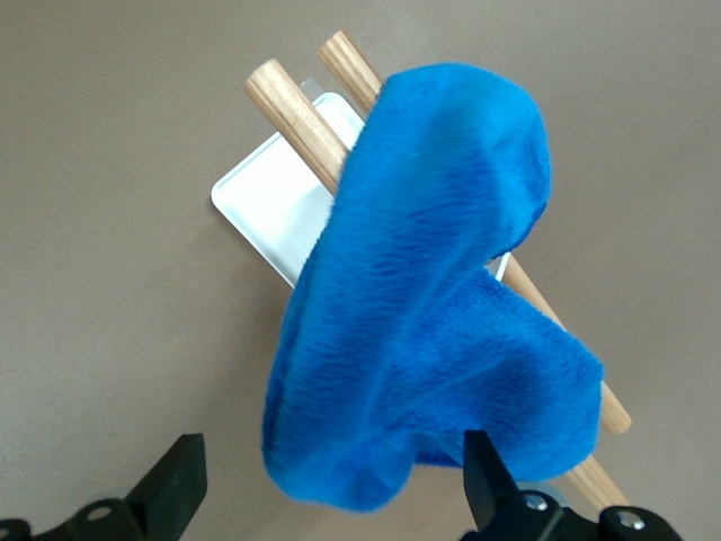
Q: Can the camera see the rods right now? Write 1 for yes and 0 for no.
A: 1
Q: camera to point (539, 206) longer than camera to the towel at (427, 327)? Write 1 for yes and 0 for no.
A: 1
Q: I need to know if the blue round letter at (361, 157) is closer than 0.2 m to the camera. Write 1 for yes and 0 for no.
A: I'd need a view that shows the blue round letter, and this one doesn't.
